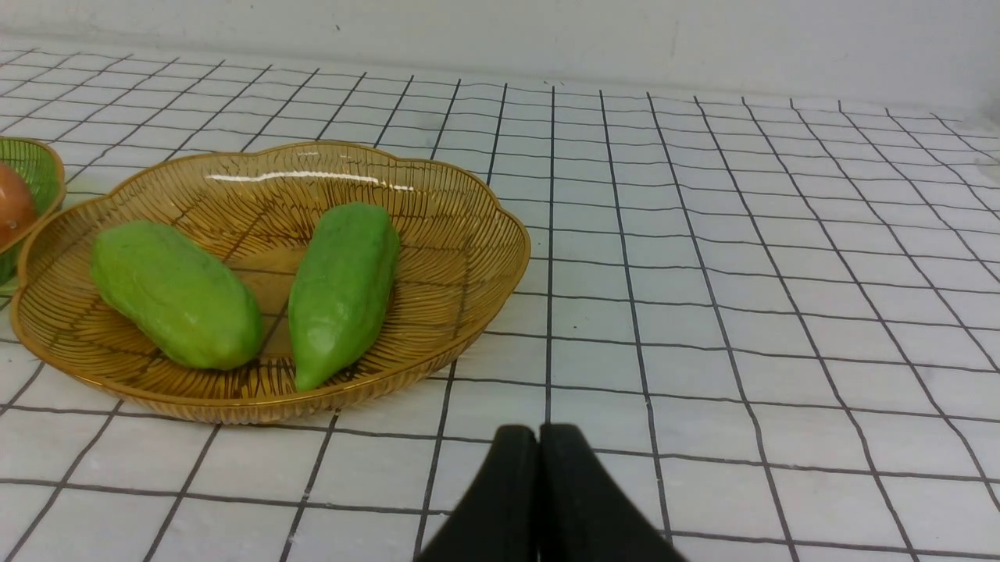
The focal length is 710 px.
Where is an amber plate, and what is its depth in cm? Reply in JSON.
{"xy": [469, 233], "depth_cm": 44.0}
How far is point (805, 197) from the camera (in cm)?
56.0
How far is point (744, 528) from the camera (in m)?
0.293
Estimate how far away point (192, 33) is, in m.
0.743
